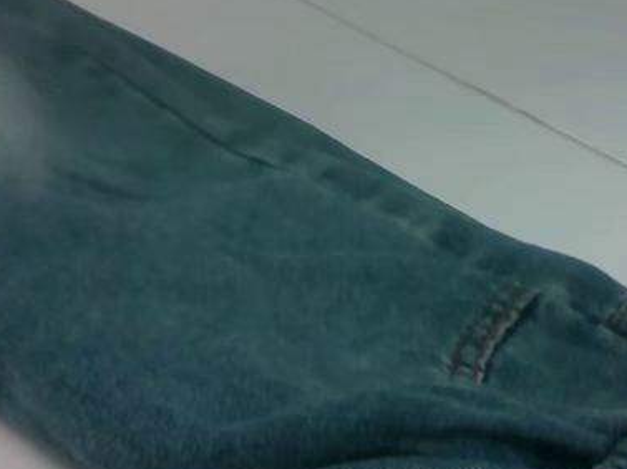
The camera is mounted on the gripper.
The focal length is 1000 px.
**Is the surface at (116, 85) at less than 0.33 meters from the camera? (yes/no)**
No

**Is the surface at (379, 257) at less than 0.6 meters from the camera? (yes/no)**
Yes

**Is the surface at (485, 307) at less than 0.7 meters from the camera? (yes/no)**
Yes

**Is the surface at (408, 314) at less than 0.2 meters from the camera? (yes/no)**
No

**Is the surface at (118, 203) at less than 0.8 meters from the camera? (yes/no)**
Yes

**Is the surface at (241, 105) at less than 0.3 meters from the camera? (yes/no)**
No

